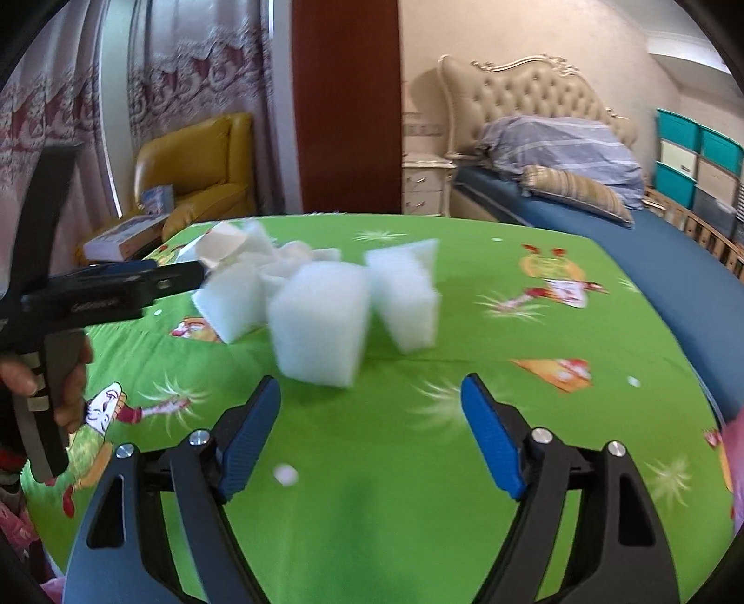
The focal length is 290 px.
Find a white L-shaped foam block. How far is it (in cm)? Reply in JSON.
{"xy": [319, 315], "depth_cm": 16.6}
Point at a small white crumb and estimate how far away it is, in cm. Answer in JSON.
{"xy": [285, 475], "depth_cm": 14.2}
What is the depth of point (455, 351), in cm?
21.6
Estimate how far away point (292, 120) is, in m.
0.607
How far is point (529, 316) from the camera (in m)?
0.245
